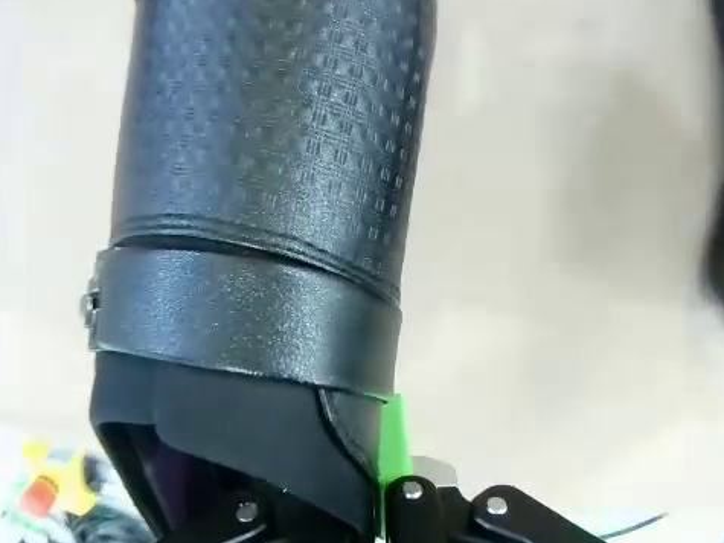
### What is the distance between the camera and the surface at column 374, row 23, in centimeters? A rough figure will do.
approx. 9 centimeters

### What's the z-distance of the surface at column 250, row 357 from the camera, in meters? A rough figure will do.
approx. 0.08 meters

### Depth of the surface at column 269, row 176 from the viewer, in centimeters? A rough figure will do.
approx. 9 centimeters

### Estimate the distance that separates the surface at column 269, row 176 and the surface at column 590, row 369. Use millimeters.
approx. 269 millimeters

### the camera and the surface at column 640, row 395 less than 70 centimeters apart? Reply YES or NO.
YES

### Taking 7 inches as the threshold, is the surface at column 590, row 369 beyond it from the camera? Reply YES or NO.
YES

